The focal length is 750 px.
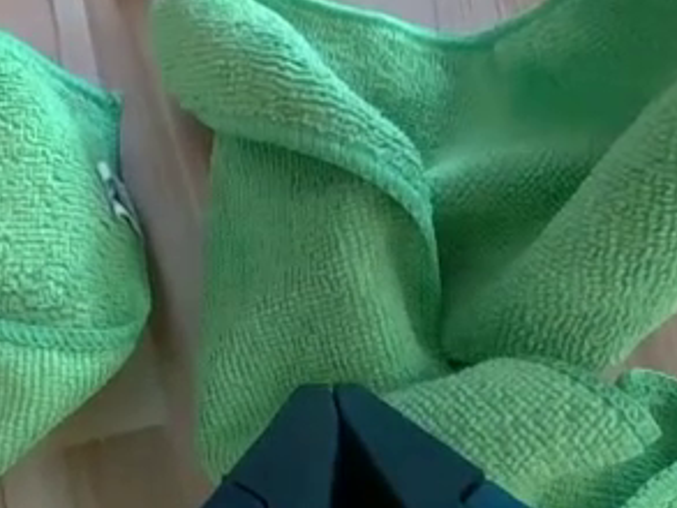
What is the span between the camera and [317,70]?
175 mm

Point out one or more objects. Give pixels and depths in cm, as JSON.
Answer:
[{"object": "bunched green towel", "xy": [530, 195], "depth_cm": 18.2}]

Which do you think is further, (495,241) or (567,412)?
(495,241)

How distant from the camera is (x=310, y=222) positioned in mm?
172

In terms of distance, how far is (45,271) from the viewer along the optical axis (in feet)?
0.596

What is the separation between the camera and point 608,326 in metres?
0.158

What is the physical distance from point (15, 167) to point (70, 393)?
0.062 meters

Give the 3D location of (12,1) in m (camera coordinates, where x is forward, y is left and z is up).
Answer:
(0.245, 0.109, 0.085)

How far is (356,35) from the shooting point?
23.8 cm

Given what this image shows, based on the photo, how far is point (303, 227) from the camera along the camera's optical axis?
172 millimetres

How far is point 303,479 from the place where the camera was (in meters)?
0.074

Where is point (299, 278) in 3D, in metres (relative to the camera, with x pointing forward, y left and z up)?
(0.171, 0.009, -0.006)

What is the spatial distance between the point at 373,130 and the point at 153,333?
9.6 centimetres

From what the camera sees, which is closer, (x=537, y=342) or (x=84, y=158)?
(x=537, y=342)

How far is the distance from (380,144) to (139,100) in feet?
0.344

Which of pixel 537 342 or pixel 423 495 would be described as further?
pixel 537 342

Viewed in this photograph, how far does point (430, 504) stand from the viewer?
0.227 feet
